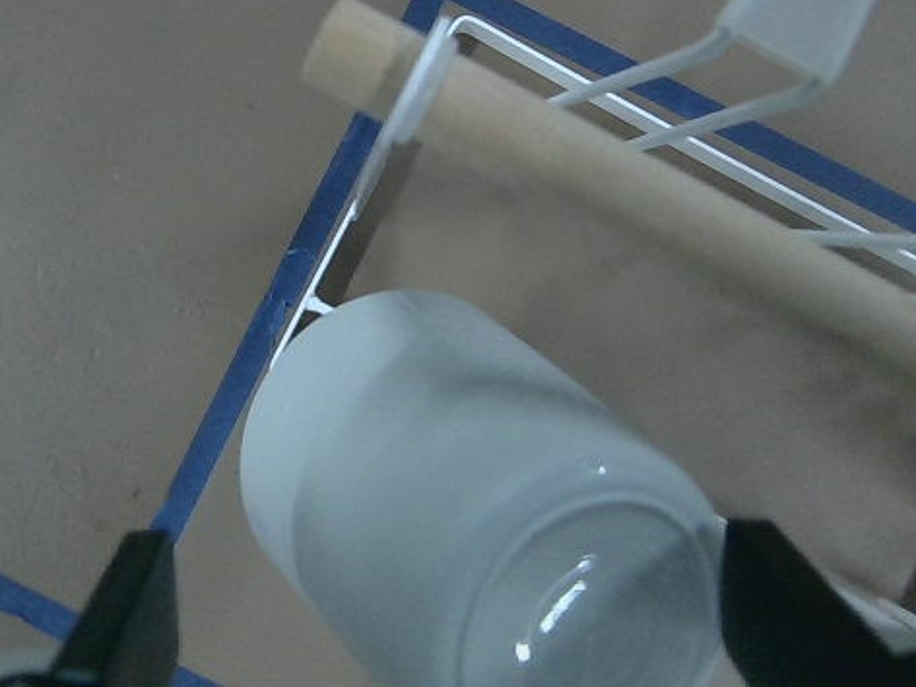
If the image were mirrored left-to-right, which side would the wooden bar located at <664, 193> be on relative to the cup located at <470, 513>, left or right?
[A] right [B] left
[B]
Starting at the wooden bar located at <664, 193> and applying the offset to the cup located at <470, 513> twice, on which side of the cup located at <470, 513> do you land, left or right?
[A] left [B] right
[A]
